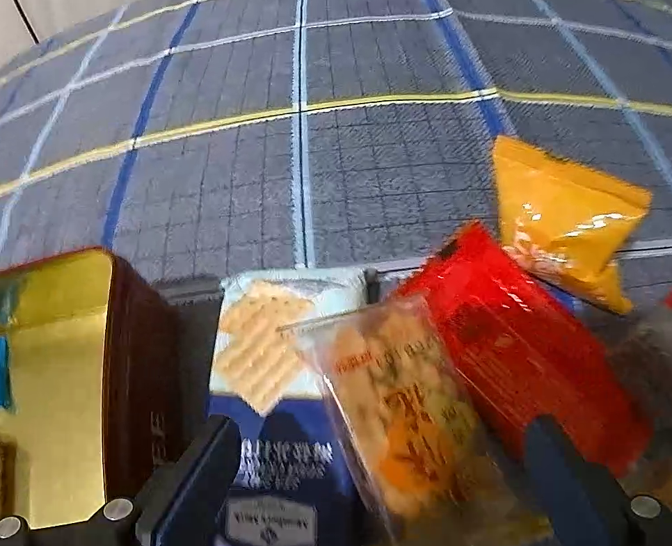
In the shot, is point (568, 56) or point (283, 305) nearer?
point (283, 305)

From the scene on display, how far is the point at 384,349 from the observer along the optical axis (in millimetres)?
128

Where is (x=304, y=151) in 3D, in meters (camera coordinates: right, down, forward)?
(-0.017, -0.062, 0.214)

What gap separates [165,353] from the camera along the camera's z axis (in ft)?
0.50

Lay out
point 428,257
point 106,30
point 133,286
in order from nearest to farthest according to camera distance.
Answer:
point 133,286 < point 428,257 < point 106,30

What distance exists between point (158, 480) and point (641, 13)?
1.689ft

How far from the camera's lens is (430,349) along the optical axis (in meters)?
0.13

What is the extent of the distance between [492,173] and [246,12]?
0.26 metres

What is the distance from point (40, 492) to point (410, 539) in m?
0.16

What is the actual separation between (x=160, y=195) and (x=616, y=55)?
13.11 inches

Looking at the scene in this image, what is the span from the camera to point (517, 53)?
249mm

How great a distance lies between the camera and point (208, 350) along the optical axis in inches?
6.56

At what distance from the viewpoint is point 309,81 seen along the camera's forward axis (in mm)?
246

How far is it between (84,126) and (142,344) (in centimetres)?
21.7

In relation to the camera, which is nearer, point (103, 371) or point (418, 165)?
point (103, 371)

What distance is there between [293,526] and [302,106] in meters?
0.21

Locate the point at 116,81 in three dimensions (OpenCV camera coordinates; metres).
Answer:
(-0.177, -0.153, 0.285)

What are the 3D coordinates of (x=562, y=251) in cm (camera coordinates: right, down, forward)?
(8.2, -0.9, 14.1)

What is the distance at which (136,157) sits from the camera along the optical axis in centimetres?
23.2

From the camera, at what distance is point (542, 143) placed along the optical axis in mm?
203

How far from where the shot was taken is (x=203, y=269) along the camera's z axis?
186mm

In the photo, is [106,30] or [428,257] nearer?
[428,257]

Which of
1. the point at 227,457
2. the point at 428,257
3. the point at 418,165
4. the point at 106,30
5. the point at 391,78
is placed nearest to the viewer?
the point at 227,457
